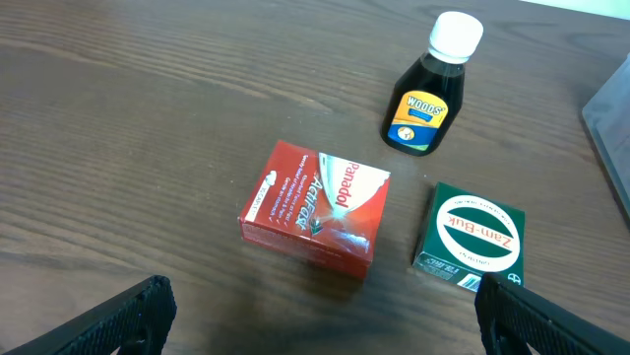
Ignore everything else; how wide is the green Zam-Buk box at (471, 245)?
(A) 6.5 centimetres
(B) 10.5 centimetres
(A)
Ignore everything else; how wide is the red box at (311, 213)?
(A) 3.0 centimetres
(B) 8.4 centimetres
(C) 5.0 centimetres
(B)
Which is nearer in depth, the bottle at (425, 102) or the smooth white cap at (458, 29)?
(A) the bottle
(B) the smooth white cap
(B)
